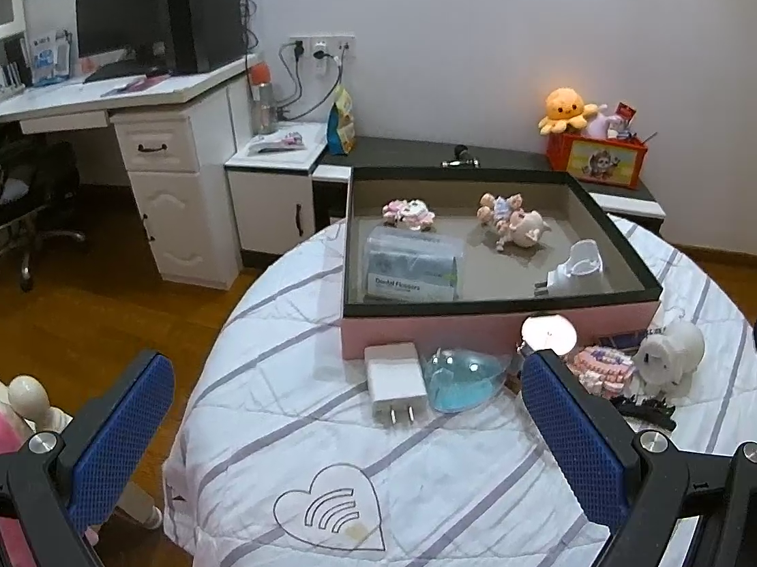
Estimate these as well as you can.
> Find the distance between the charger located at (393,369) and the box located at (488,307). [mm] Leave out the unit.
82
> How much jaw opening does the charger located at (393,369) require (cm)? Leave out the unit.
3.8
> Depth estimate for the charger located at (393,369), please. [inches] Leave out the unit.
11.4
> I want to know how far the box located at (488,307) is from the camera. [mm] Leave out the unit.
292
